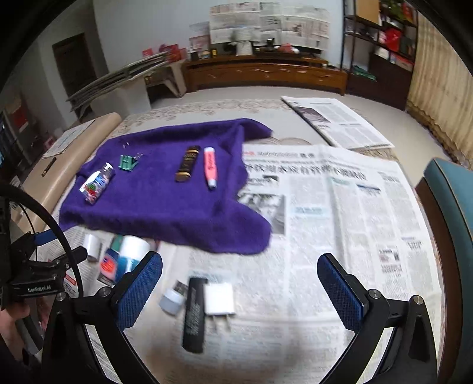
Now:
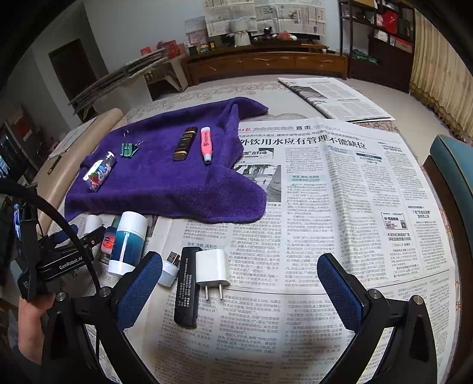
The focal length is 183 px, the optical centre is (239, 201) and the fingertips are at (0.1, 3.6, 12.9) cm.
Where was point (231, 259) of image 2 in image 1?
[236, 289]
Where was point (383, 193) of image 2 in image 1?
[379, 226]
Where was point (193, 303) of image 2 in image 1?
[201, 331]
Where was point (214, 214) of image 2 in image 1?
[219, 245]
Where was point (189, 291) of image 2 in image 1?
[197, 320]
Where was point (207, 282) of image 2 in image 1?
[215, 313]
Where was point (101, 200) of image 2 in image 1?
[100, 218]
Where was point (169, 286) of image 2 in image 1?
[175, 313]
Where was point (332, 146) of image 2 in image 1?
[334, 178]
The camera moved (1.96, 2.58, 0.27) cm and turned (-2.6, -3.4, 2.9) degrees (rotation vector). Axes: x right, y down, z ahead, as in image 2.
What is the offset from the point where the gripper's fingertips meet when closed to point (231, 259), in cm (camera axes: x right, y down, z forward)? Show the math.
Same point in image 1: (236, 289)
Lens distortion: small
Corrected for the turn = (236, 289) rotated by (2.6, 3.4, -2.9) degrees = (251, 279)
Parallax in x = 251 - 231 = 20 px
Pixels from centre = 251 - 239 = 12 px
Depth = (focal length * move right - pixels from centre * move ahead) / parallax = (183 * 1.96 - 12 * 0.27) / 20 = (358.68 - 3.24) / 20 = 355.44 / 20 = 17.8 cm
Right of the camera ~ -0.9 cm
Down from the camera ~ 5.8 cm
From the fingertips = (right, down, depth) - fingertips = (-0.9, 5.8, 17.8) - (0.1, 3.6, 12.9) = (-1.0, 2.2, 4.9) cm
If I closed now, would that point be between the fingertips? no
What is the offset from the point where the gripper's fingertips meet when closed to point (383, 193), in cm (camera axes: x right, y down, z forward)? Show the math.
Same point in image 1: (379, 226)
Lens distortion: too large to triangulate
Estimated depth ~ 17.8 cm
Right of the camera ~ 18.1 cm
Down from the camera ~ -1.0 cm
From the fingertips = (right, down, depth) - fingertips = (18.1, -1.0, 17.8) - (0.1, 3.6, 12.9) = (18.0, -4.6, 4.9) cm
If I closed now, would that point be between the fingertips? no
